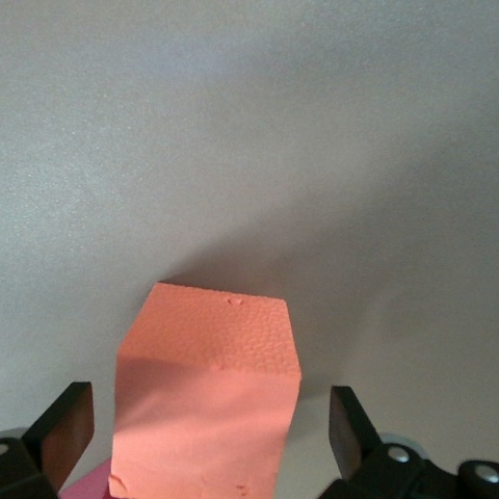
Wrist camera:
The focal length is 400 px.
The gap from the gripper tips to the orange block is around 1.8 in.
